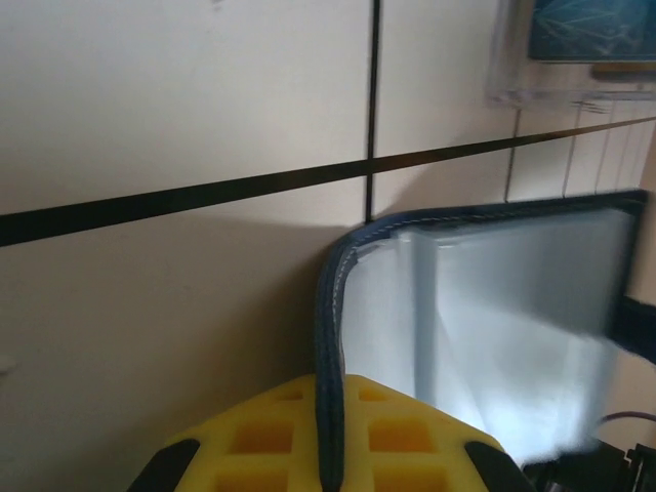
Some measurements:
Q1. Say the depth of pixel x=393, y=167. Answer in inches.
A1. Approximately 4.4 inches.

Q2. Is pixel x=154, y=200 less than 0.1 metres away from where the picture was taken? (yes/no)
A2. Yes.

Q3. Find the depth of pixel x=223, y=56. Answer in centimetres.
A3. Approximately 6.7 centimetres.

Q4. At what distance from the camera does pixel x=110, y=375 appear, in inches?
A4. Approximately 2.6 inches.

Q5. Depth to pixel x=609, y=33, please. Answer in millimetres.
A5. Approximately 127 millimetres.

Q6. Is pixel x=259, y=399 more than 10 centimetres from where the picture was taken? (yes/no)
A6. No.

